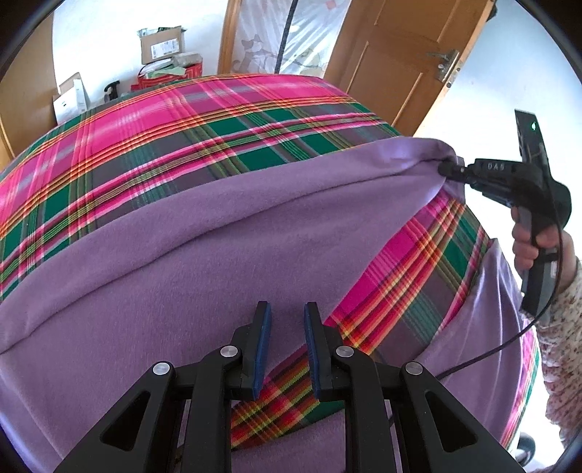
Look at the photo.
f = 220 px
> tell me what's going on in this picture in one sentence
a black gripper is near a plain cloth spread over a striped covering, while another black gripper device at the right holds the cloth's edge, with boxes and a door in the background.
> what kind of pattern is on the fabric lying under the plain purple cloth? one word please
plaid
> Any idea how far the purple fleece garment at (218, 254) is from the spot at pixel (434, 346), in inches? Format: JSON
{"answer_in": 6.8}
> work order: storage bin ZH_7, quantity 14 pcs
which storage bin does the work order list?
the work order lists storage bin ZH_7.
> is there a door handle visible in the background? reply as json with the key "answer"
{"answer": "yes"}
